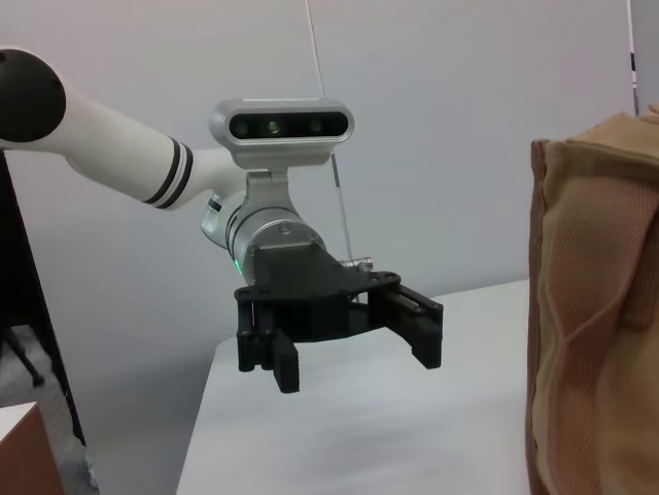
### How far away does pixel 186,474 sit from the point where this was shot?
21.1 inches

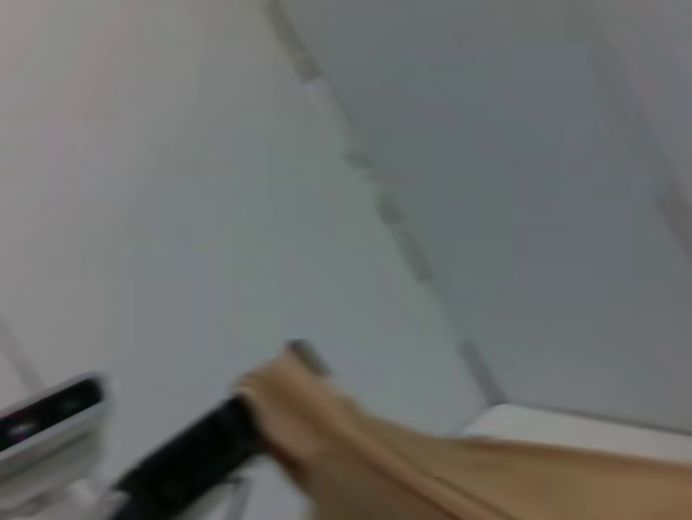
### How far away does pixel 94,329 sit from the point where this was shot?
31.2 inches

